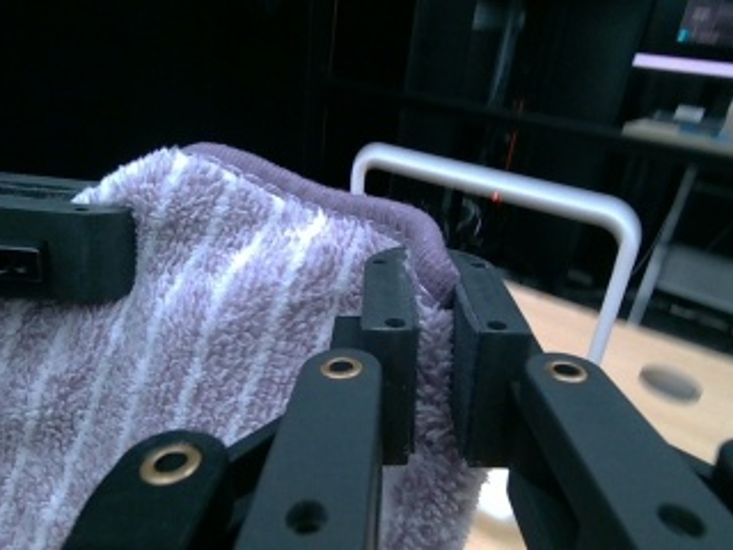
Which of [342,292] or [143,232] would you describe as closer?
[342,292]

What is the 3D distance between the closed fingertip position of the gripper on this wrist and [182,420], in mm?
64

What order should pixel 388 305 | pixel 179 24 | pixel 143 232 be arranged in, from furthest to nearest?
pixel 179 24 → pixel 143 232 → pixel 388 305

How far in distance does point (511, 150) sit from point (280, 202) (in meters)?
2.084

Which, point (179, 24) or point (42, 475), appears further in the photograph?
point (179, 24)

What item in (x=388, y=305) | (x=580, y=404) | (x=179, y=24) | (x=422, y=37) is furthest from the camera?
(x=422, y=37)

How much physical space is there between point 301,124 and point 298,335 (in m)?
1.512

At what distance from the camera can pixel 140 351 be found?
0.403 feet

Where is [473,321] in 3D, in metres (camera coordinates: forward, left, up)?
(0.078, -0.017, -0.007)

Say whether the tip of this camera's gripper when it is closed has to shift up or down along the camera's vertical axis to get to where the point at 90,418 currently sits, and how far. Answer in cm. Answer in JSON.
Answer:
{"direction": "down", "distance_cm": 2.9}

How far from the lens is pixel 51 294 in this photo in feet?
0.402

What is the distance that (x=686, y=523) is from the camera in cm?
4.3

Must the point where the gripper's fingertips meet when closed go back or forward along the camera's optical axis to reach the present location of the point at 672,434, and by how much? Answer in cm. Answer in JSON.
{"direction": "forward", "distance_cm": 25.9}

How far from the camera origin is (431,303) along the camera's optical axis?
0.313ft

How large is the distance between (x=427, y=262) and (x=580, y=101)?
177.7 centimetres

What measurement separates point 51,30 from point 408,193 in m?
1.068

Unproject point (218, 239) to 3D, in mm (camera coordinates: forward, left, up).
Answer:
(125, 37, 9)

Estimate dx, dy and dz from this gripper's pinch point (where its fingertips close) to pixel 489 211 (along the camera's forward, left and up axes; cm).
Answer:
(203.6, -52.2, 28.0)

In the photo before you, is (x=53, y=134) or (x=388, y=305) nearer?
(x=388, y=305)

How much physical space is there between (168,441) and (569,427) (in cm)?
4.5

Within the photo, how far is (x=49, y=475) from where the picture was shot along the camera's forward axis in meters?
0.130

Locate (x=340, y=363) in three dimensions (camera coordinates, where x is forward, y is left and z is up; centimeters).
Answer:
(6.8, 0.3, -1.2)

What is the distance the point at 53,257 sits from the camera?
0.120 m

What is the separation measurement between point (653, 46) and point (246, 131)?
3.910 feet

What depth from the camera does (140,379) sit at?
0.122 metres

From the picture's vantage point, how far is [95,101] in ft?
3.625

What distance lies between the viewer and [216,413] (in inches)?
4.68
